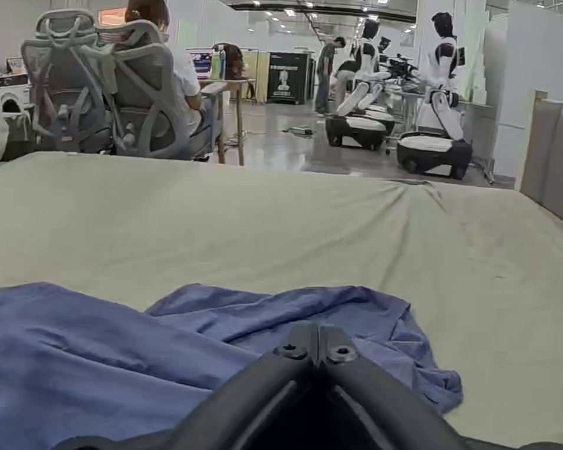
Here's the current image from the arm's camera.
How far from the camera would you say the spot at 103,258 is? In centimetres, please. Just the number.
55.7
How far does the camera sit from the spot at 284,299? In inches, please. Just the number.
18.5
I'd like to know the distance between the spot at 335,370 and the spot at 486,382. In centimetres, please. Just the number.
36.7
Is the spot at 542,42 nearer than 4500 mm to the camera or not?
yes
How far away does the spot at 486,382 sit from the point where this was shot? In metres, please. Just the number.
0.329
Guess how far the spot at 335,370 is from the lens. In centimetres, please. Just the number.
8.7
